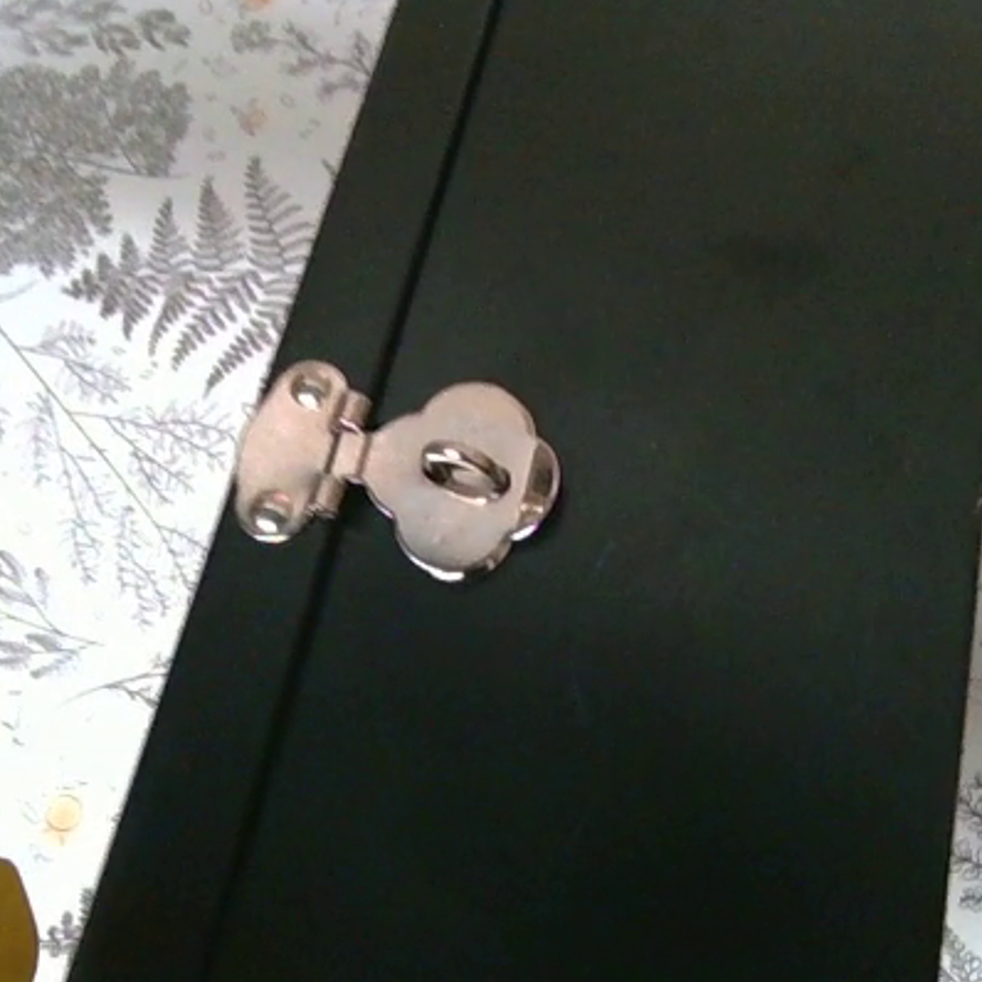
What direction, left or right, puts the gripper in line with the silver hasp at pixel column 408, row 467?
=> Should be left.
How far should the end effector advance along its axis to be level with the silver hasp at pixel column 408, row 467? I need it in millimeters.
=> About 35 mm, forward only.
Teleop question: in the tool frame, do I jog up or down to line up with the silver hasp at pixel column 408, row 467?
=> Move up.
